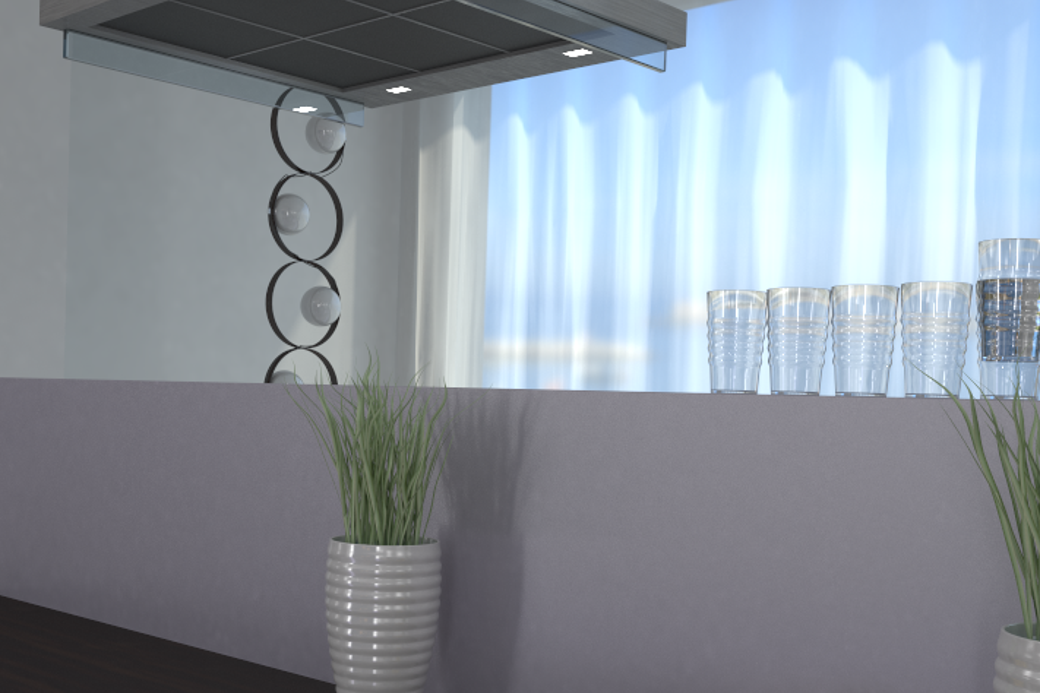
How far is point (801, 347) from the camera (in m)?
1.428
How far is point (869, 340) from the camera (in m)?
1.374
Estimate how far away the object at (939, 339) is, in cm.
135.5
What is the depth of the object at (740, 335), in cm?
151.9
